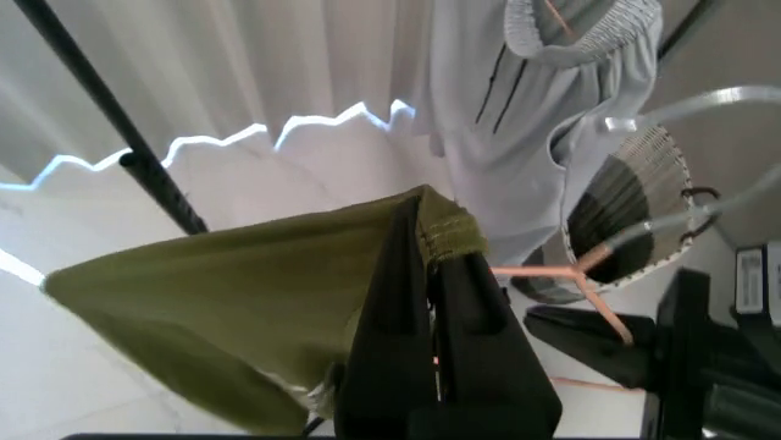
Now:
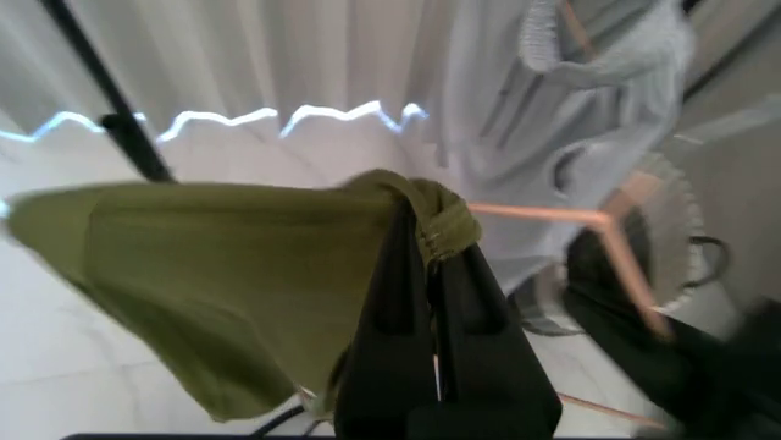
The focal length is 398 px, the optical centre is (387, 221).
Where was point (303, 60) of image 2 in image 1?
[286, 72]
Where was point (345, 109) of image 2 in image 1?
[333, 114]
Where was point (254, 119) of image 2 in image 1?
[245, 136]
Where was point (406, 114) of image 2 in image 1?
[393, 111]
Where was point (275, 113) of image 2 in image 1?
[265, 127]
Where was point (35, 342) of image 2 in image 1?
[70, 383]
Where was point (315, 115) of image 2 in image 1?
[304, 124]
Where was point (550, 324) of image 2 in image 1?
[563, 292]
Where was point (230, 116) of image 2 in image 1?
[221, 137]
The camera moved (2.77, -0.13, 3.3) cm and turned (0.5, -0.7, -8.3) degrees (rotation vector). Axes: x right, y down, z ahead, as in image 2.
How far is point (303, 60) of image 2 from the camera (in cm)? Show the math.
In image 1: (286, 72)
Lens distortion: small
With the camera's turn undone = (286, 72) rotated by (-0.5, 0.7, 8.3) degrees = (314, 64)
Shift in x = 314 − 303 = 11 px
Pixels from centre = 314 − 387 = -73 px
Depth = (focal length × move right − pixels from centre × move ahead) / shift = (398 × 2.77 − (-73) × 3.3) / 11 = (1102.46 − (-240.9)) / 11 = 1343.36 / 11 = 122.1 cm
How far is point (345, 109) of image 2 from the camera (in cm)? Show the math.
In image 1: (333, 114)
Lens distortion: small
With the camera's turn undone = (333, 114) rotated by (-0.5, 0.7, 8.3) degrees = (354, 112)
Shift in x = 354 − 345 = 9 px, too small to triangulate
Depth ≈ 145.9 cm
